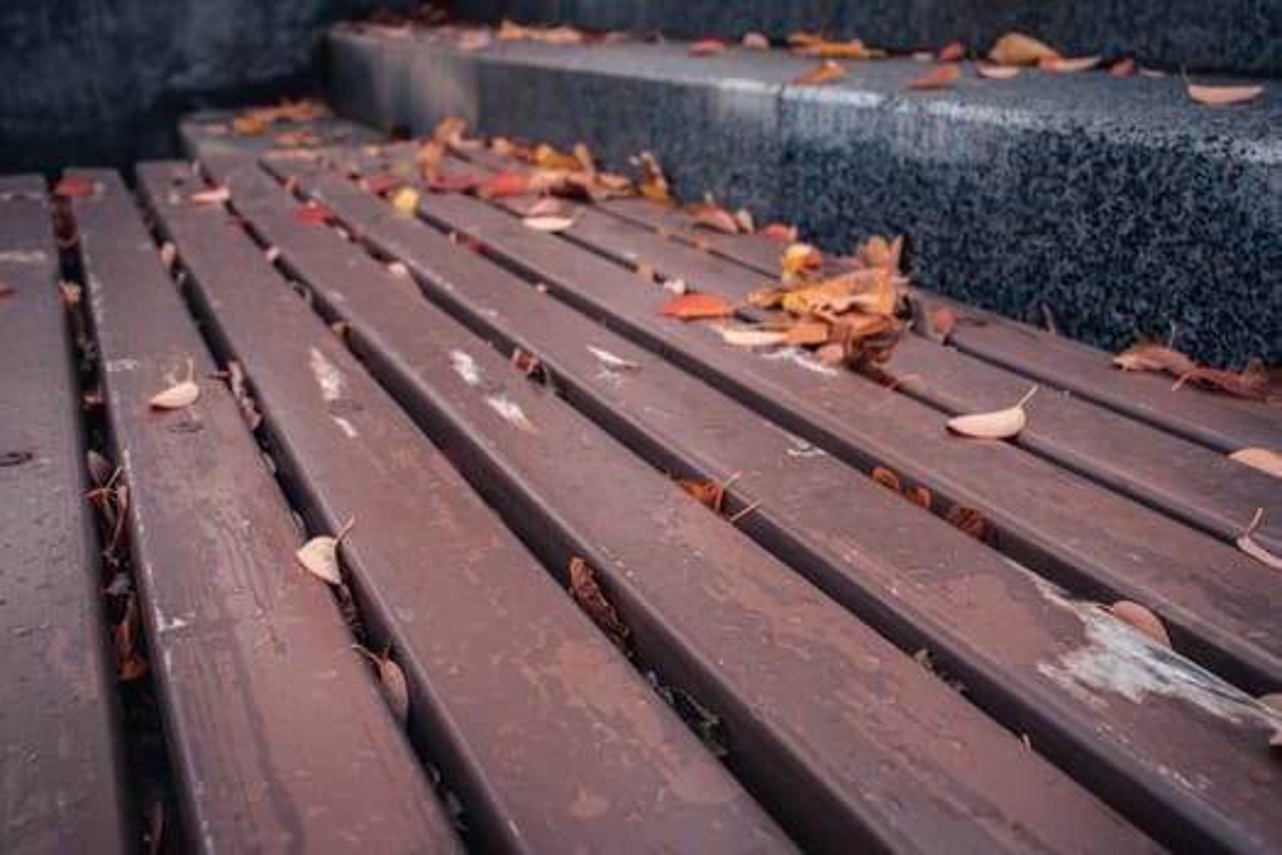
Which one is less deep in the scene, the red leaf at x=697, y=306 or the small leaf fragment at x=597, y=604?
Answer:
The small leaf fragment, I think.
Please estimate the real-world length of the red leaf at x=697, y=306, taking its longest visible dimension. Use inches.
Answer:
1.7 in or so.
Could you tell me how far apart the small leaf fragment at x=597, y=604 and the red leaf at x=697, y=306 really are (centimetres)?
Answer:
The distance is about 33.3 cm.
